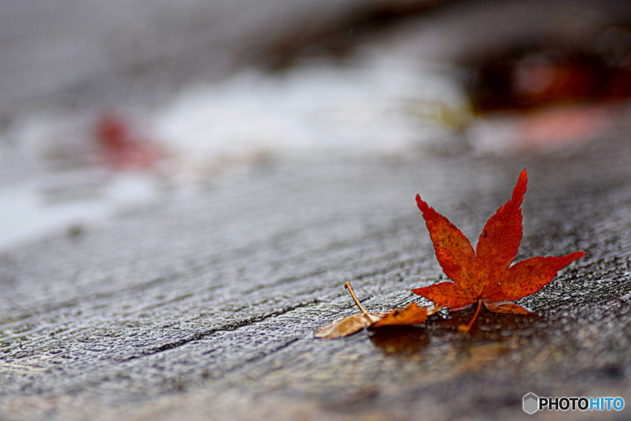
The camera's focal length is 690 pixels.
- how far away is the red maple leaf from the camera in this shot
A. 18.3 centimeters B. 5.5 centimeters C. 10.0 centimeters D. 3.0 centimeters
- A
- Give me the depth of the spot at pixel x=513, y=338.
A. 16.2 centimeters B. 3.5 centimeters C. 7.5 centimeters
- A
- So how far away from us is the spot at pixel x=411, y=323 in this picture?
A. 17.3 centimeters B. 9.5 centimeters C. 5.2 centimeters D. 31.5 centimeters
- A
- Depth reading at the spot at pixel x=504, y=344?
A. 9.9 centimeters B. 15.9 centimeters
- B
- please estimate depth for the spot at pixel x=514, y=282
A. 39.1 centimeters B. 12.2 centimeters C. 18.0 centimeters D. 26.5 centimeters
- C
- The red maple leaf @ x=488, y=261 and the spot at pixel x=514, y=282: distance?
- 0.9 centimeters
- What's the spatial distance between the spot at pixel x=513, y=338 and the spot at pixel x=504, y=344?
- 0.4 centimeters
